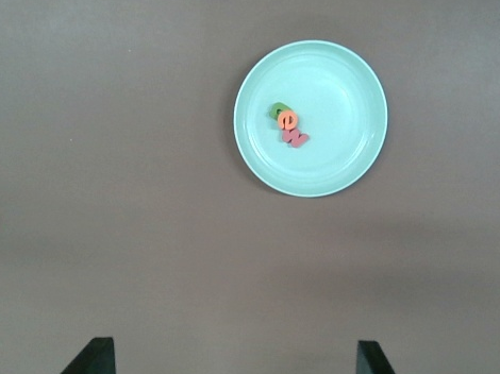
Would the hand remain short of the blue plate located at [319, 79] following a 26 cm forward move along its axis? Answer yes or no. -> yes
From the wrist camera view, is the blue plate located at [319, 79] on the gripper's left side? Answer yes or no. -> no
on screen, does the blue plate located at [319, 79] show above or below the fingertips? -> above
